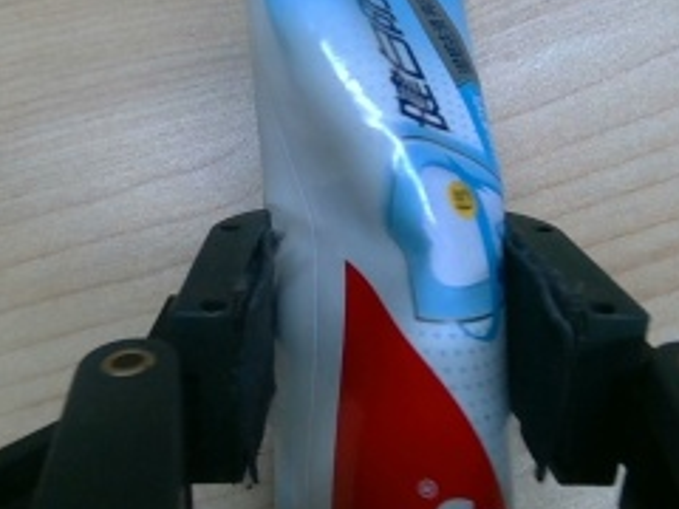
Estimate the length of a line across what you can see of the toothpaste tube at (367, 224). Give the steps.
Real span: about 3.1 cm
Edges: (278, 231), (501, 215)
Span in pixels = sqrt((501 - 278)^2 + (231 - 215)^2) = 224 px
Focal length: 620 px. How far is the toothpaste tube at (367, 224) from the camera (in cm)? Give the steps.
Depth = focal length * real span / span in pixels = 620 * 3.1 / 224 = 8.6 cm
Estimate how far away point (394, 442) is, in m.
0.083
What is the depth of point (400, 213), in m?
0.086
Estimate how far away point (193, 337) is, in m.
0.071
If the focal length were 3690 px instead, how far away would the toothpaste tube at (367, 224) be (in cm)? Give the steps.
Depth = focal length * real span / span in pixels = 3690 * 3.1 / 224 = 51.1 cm
